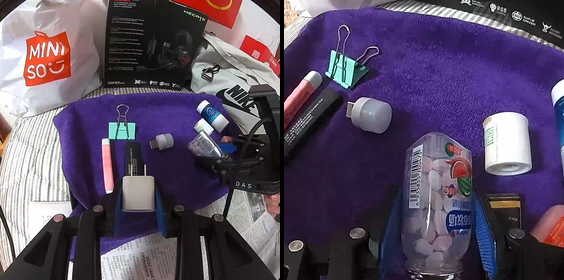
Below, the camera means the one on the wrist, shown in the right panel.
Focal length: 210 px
[request] What is the depth value of the spot at pixel x=327, y=172? Roughly is fine. Tell me briefly.
[reply] I'd say 0.14 meters.
[request] What's farther from the viewpoint: the spot at pixel x=469, y=130 or the spot at pixel x=400, y=11? Tell me briefly.
[reply] It's the spot at pixel x=400, y=11.
[request] Work out how far the spot at pixel x=500, y=100 is from the camera's viewpoint. Roughly is fine. Tell me briefly.
[reply] Roughly 0.15 meters.
[request] How far is the spot at pixel x=469, y=130 from the spot at pixel x=384, y=265? Roughly is fine. Tell me briefly.
[reply] It comes to 0.10 meters.
[request] What depth does the camera see the spot at pixel x=384, y=265 at? Roughly is fine. Tell me briefly.
[reply] The spot at pixel x=384, y=265 sits about 0.07 meters away.
[request] Range to the spot at pixel x=419, y=33? Roughly is fine. Tell me briefly.
[reply] It's roughly 0.17 meters from the lens.
[request] Could you estimate how far the spot at pixel x=510, y=78 is from the camera? Roughly is fine. Tell me briefly.
[reply] Its depth is about 0.16 meters.
[request] If you measured straight from the spot at pixel x=500, y=100 to the spot at pixel x=400, y=11 with a ruler, what would you get? Roughly is fine. Tell me briefly.
[reply] roughly 0.12 meters
